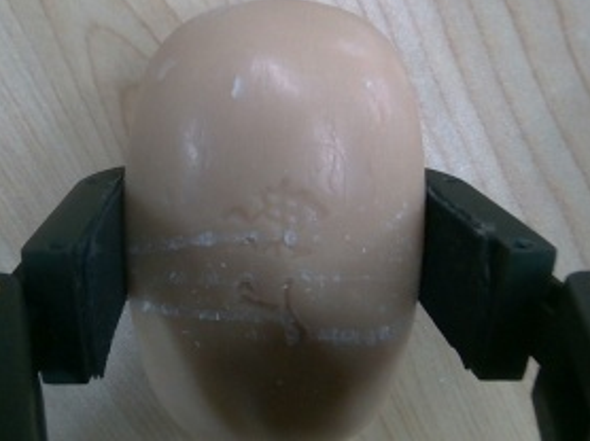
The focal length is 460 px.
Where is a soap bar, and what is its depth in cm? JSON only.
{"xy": [274, 160], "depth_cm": 7.4}
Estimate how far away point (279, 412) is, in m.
0.08
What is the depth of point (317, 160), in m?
0.07
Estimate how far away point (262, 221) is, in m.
0.07
